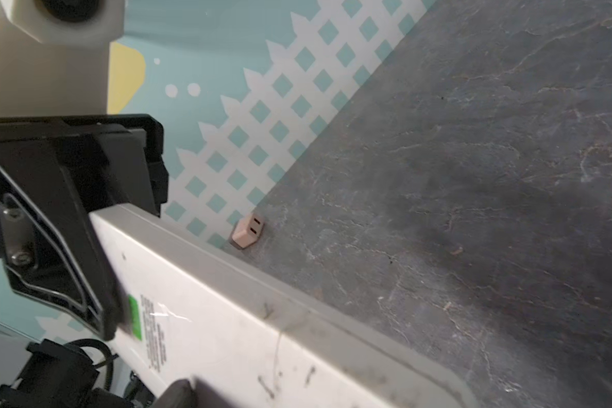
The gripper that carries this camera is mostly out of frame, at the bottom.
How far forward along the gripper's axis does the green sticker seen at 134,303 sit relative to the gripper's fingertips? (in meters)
0.026 meters
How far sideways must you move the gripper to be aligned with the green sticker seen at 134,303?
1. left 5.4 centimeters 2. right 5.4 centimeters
1.
